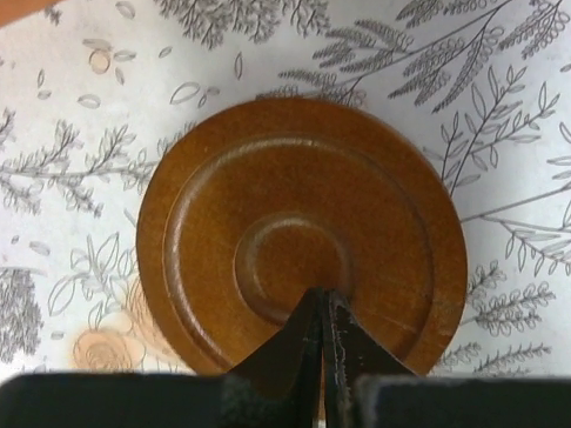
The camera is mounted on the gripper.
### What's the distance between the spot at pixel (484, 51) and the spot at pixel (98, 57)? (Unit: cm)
12.4 cm

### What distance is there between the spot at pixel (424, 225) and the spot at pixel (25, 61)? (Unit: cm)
14.8 cm

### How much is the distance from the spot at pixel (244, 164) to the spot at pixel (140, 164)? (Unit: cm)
4.3 cm

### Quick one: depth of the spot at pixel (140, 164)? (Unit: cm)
16.6 cm

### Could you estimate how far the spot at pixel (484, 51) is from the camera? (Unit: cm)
12.9 cm

